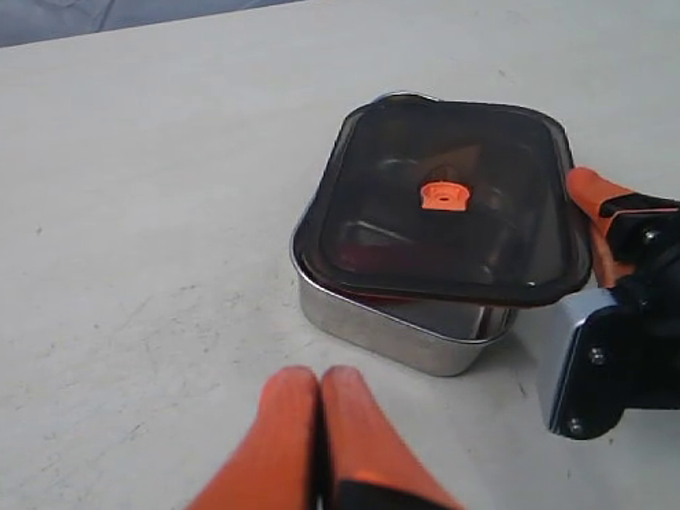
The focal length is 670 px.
The distance between the lens and the box at pixel (402, 331) is 42 cm.
The z-distance from the camera to the surface at (241, 388) is 43 cm.
The surface at (210, 444) lies at roughly 40 cm from the camera.
The camera is separated from the surface at (259, 51) by 68 cm.
